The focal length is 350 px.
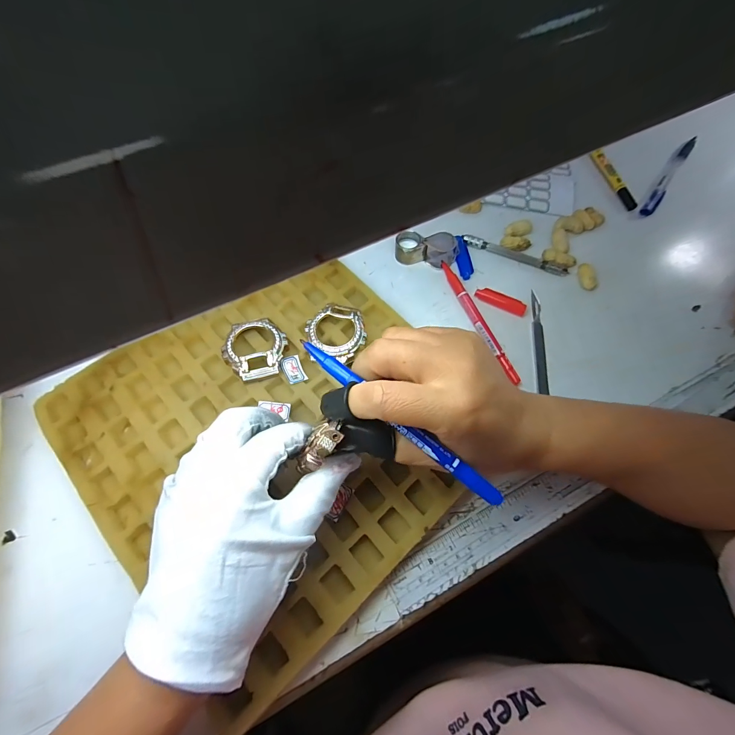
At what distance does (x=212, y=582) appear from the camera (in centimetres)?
15.1

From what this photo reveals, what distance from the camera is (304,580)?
22.1 centimetres

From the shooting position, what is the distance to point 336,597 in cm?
22.4

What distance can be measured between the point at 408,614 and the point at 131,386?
259mm

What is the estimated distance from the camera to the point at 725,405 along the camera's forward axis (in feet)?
0.949

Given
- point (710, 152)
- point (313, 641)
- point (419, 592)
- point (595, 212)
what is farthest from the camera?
point (710, 152)

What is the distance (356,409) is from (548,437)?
0.116 m

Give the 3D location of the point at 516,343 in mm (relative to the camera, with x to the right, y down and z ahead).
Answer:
(132, -22, 311)

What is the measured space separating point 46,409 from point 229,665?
227mm

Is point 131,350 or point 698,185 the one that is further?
point 698,185

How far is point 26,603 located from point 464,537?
28.9 centimetres

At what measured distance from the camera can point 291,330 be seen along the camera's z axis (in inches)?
11.63

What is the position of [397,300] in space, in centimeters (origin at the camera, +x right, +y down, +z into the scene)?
(2.8, -6.3, 32.7)

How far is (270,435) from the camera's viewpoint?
188 mm

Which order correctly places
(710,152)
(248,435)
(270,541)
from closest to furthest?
(270,541) < (248,435) < (710,152)

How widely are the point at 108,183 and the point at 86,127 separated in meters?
0.055

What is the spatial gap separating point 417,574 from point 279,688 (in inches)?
4.02

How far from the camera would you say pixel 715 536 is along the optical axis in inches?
9.78

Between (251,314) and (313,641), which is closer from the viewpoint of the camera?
(313,641)

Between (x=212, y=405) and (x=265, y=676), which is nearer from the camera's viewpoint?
(x=265, y=676)

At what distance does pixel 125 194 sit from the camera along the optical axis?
405 mm

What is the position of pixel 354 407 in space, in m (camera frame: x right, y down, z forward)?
(-0.006, 0.020, 0.175)

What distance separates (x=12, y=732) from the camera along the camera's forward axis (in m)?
0.200
